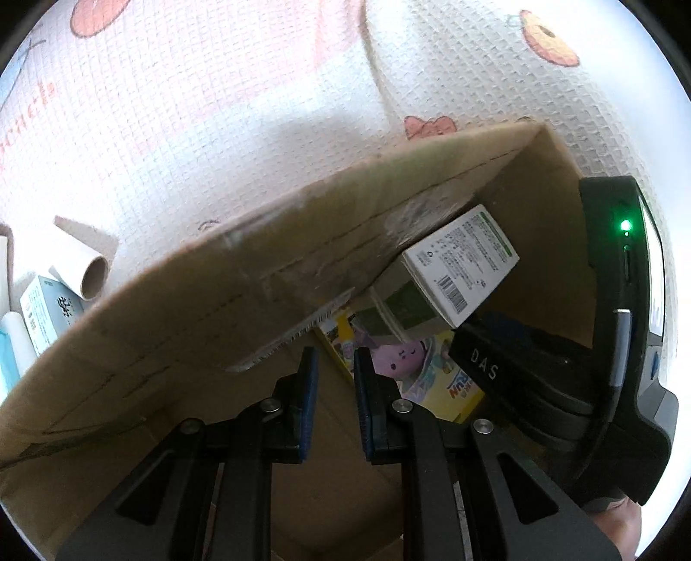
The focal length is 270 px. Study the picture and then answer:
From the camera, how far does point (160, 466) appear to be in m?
0.049

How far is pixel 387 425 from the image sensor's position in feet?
0.240

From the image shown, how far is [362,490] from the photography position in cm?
23.2

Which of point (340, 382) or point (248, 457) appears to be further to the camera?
point (340, 382)

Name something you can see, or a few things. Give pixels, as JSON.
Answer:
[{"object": "carton", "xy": [207, 311]}]

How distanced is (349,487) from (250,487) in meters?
0.249

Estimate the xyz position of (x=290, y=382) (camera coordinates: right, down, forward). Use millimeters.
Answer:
(-20, 36, 96)

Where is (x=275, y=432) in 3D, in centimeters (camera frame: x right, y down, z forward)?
(-2.1, 4.4, 7.1)

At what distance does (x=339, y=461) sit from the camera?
0.234 meters

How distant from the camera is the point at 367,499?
0.230 m

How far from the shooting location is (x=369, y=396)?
8.5cm

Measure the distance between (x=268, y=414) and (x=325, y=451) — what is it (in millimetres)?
200

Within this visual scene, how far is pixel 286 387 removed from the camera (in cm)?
9.4

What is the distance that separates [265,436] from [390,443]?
3.7cm

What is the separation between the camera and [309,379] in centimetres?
9.6

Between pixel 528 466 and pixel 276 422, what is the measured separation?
0.254 feet

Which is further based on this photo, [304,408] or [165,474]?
[304,408]

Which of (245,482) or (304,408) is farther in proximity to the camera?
(304,408)
